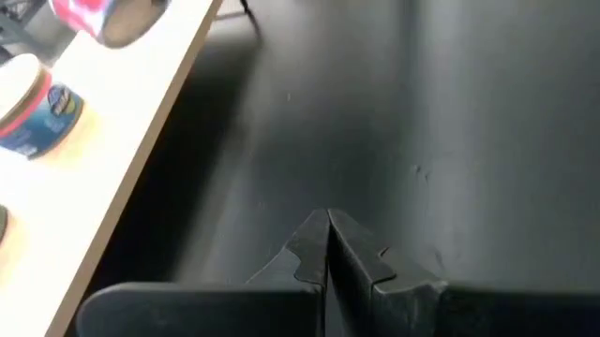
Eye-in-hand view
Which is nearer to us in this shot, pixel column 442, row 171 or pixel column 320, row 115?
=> pixel column 442, row 171
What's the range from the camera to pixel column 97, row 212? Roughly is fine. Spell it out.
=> twenty-one centimetres
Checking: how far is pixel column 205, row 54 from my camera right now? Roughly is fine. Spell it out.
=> thirty-three centimetres
